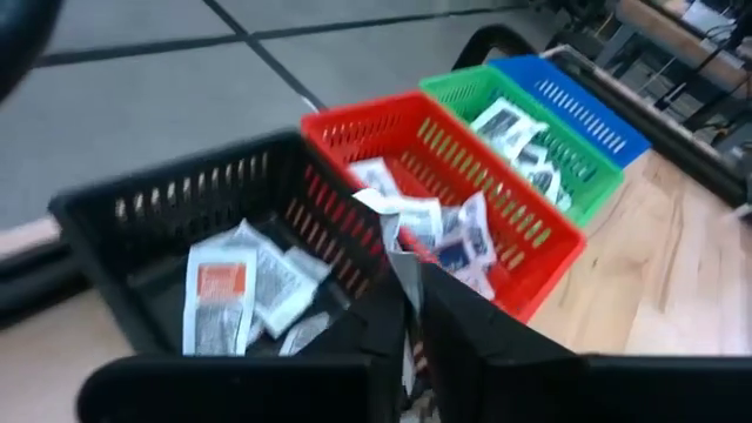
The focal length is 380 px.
Which side should I shove the black bin at (178, 236) from, left or right, so it slides out of the frame across the closer side edge?
Answer: Right
Were the red bin at (505, 200) exchanged with an item placed at the very middle of the picture, in which direction, left or right, would the red bin at (505, 200) be carried?
Answer: Left
